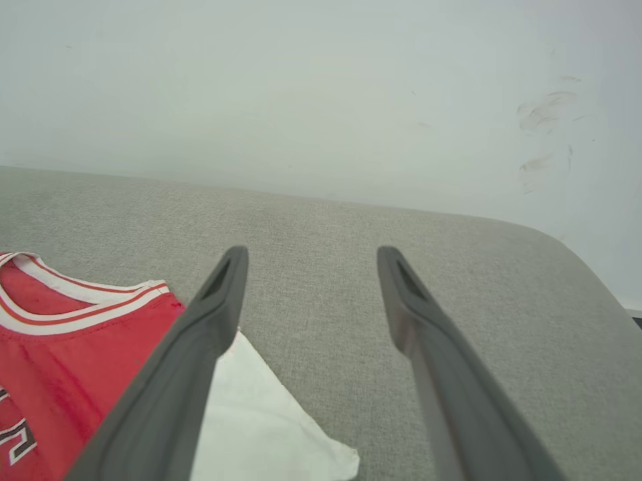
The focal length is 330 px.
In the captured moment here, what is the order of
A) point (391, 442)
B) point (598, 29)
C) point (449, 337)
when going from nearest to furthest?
point (449, 337) < point (391, 442) < point (598, 29)

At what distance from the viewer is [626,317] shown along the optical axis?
0.328 m

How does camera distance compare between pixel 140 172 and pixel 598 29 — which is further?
pixel 140 172

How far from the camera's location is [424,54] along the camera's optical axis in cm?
50.3

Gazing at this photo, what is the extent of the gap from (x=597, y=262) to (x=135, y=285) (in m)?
0.845

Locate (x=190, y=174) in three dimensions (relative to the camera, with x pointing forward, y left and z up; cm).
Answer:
(66.1, 27.0, 13.6)

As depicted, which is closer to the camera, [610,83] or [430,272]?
[430,272]

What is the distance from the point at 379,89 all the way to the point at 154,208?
1.299 feet

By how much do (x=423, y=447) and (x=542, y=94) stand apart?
1.833 feet

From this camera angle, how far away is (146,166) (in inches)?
26.04

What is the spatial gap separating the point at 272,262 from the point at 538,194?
0.547m

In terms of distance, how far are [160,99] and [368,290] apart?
0.532 m

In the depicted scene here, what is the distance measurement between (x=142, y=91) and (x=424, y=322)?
67.6 cm

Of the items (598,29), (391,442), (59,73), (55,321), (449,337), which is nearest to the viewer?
(449,337)

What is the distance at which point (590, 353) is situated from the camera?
0.925 feet

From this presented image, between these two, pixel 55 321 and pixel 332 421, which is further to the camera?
pixel 55 321

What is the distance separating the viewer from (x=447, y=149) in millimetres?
583

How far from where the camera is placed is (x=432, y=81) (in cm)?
52.3

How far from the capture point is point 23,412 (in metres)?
0.182

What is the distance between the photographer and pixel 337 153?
0.606 metres

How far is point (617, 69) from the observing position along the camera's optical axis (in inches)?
19.16

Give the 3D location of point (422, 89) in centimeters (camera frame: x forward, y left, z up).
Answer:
(53.2, -16.6, 24.6)

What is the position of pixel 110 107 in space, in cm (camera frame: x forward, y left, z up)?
(59.9, 40.3, 25.6)
